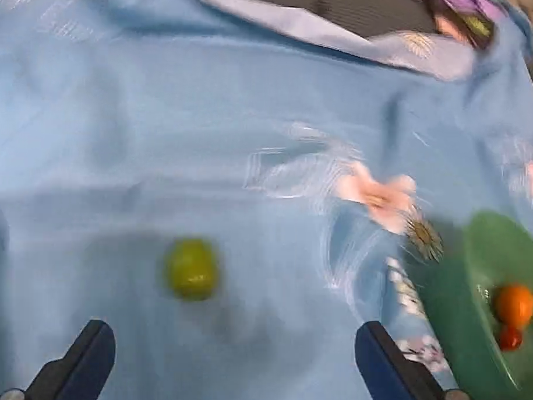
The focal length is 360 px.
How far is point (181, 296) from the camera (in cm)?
22.0
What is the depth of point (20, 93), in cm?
25.8
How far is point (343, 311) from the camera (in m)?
0.25
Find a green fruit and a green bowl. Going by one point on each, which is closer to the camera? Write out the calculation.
Green fruit: pixel (191, 272), depth ≈ 21.1 cm
Green bowl: pixel (496, 253), depth ≈ 30.2 cm
Comparison: 21.1 < 30.2
Answer: green fruit
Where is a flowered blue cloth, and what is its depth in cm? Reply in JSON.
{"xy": [0, 190], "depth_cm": 19.2}
